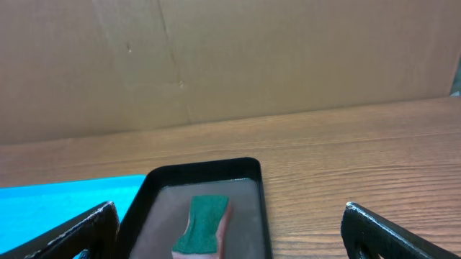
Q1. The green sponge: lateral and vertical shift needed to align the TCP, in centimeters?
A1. Jog 4 cm to the left and 16 cm down.

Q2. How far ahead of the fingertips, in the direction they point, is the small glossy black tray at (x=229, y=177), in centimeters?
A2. I'd say 26 cm.

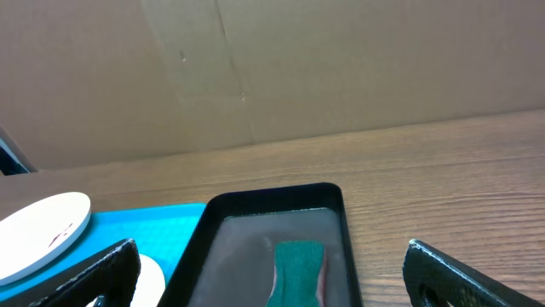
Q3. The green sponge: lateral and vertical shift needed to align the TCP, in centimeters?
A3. Jog 3 cm to the right and 15 cm down.

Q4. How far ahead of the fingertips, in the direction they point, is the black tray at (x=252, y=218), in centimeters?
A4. I'd say 25 cm.

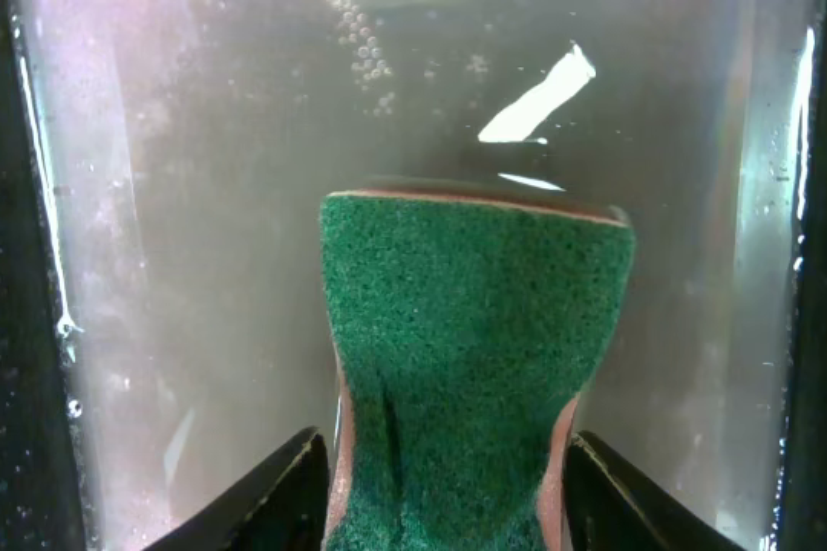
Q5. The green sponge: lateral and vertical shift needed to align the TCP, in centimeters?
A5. Jog 1 cm to the right and 3 cm up.

